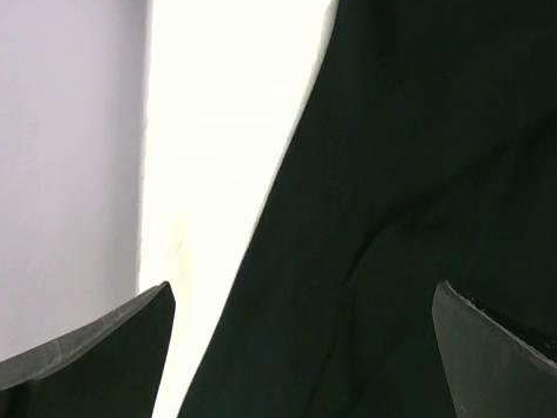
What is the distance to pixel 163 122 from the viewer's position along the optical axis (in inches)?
23.80

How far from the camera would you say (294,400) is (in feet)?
1.36

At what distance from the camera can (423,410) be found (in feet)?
1.01

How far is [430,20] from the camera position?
1.033 ft

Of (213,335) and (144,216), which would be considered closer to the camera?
(213,335)

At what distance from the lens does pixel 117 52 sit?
2.217ft

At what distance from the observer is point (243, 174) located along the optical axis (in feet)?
1.56

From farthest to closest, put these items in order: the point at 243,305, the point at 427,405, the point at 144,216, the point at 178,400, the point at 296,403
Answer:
the point at 144,216
the point at 178,400
the point at 243,305
the point at 296,403
the point at 427,405

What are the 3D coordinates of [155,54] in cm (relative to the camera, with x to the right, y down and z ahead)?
(-16.0, -20.0, 62.3)

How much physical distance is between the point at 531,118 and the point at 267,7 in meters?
0.28

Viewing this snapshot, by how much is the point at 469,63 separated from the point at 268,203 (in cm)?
22.0

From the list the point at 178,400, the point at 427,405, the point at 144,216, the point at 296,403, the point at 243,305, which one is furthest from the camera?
the point at 144,216

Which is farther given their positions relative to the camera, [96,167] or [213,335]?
[96,167]

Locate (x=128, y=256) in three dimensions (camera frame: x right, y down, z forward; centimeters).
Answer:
(-23.0, 7.4, 71.9)

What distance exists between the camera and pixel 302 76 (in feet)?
1.35

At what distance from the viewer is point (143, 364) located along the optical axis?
4.85 inches

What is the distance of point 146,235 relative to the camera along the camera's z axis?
25.25 inches

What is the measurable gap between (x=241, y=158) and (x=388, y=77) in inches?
7.44

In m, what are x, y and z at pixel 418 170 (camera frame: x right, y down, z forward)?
(0.098, -0.027, 0.319)

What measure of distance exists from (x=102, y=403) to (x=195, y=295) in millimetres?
458

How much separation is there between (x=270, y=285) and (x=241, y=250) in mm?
57

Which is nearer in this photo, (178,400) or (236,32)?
(236,32)
